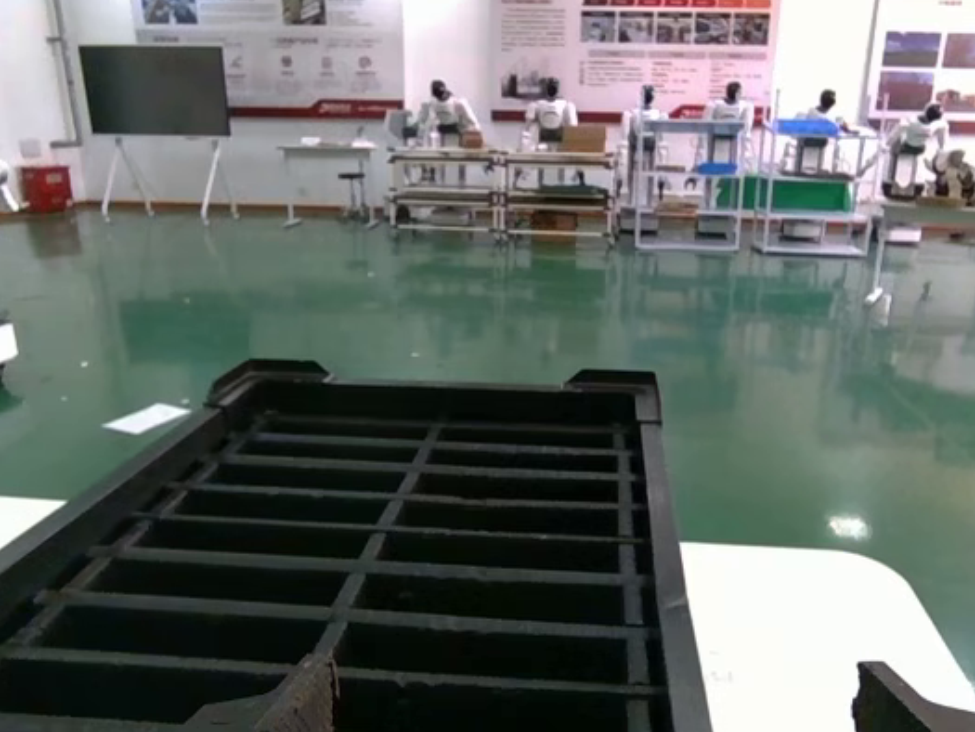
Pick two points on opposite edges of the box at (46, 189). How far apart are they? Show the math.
Real span ~ 42.9 cm
Edges: (46, 166), (46, 212)
Apparent span = 212 - 166 = 46 px
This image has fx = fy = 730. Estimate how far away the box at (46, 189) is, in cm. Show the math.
Depth = focal length * real span / apparent span = 730 * 42.9 / 46 = 680.8 cm
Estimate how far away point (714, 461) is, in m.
2.571
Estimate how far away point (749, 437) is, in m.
2.774
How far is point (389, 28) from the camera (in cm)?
676.3
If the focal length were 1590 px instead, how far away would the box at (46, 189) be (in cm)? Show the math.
Depth = focal length * real span / apparent span = 1590 * 42.9 / 46 = 1482.8 cm
